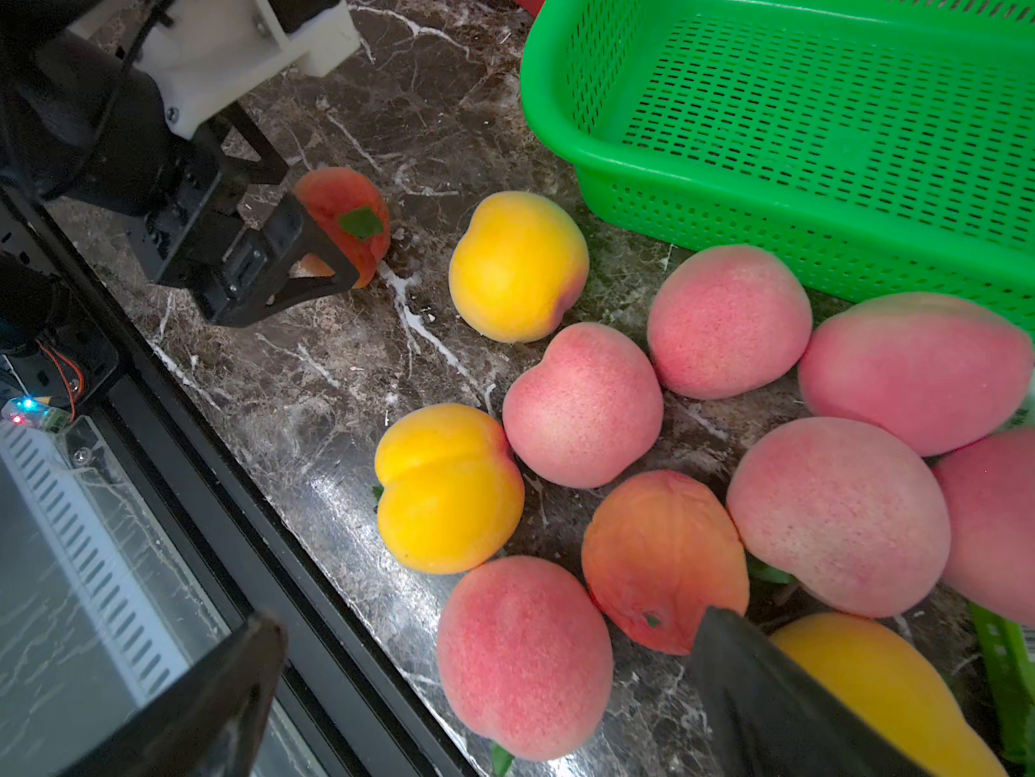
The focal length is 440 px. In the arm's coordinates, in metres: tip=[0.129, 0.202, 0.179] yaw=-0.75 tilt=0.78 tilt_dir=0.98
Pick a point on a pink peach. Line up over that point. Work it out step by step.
Pink peach: pixel (522, 662)
Going straight down, the gripper lands at: (531, 581)
Offset right in the picture ≈ -0.004 m
Offset up in the picture ≈ -0.028 m
Picture right, in the arm's axes = (cos(yaw), sin(yaw)) = (cos(-0.75), sin(-0.75)) = (0.732, -0.682)
Picture up, in the arm's axes = (-sin(yaw), cos(yaw)) = (0.682, 0.732)
Move = offset right · picture right + offset up · picture up = -0.004 · (0.732, -0.682) + (-0.028) · (0.682, 0.732) = (-0.022, -0.018) m
New position = tip + move = (0.129, 0.202) + (-0.022, -0.018) = (0.107, 0.184) m
Length of the move = √((-0.022)² + (-0.018)²) = 0.028 m
Lined up already (within 0.02 m)? 0.028 ≥ 0.02, so no
